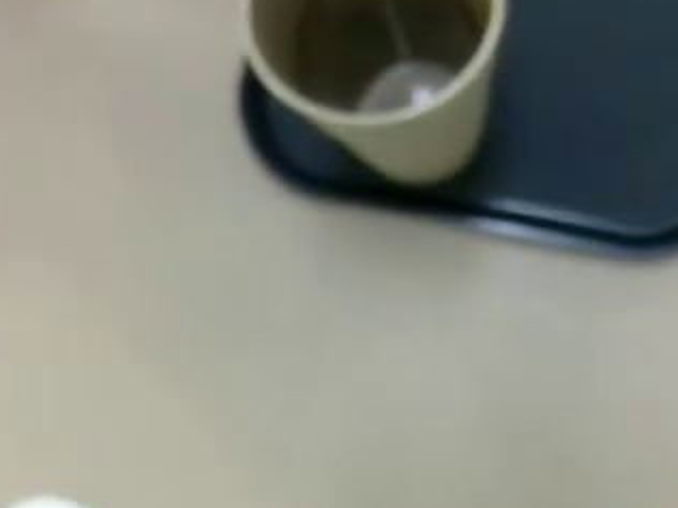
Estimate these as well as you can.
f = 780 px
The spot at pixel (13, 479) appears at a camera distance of 418 millimetres.
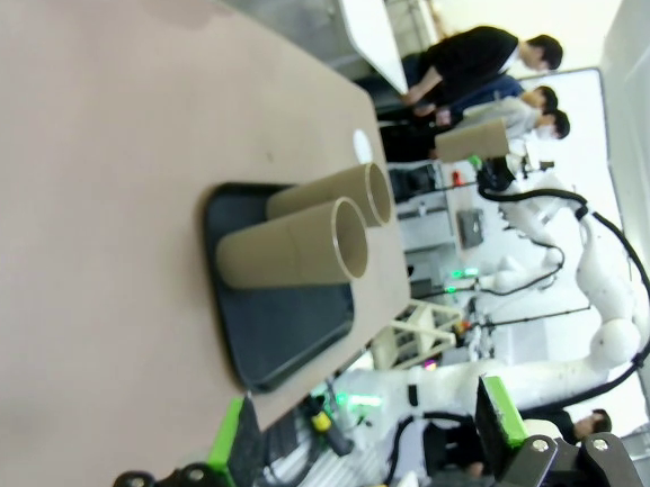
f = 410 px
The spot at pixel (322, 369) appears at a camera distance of 636 millimetres.
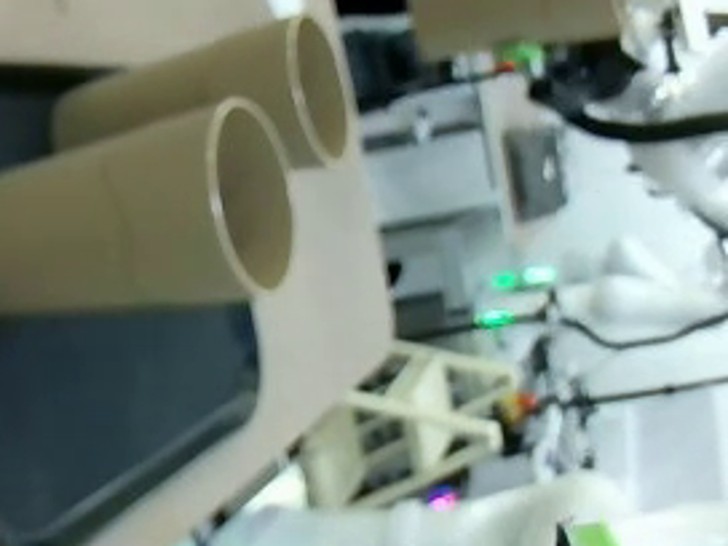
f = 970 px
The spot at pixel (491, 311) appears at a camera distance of 2594 millimetres.
